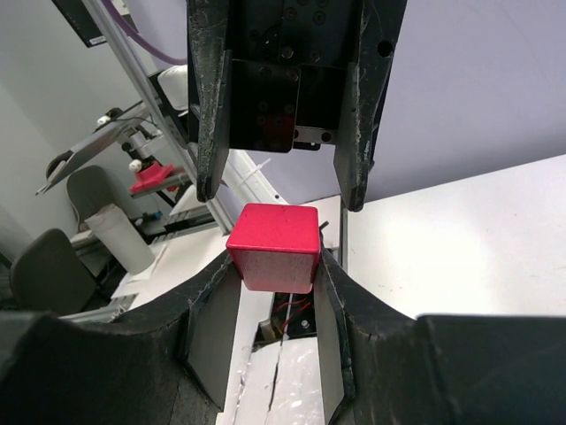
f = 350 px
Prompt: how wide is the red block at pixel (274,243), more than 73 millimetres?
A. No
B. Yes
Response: A

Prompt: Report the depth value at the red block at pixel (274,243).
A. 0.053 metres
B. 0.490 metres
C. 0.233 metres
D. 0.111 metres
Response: D

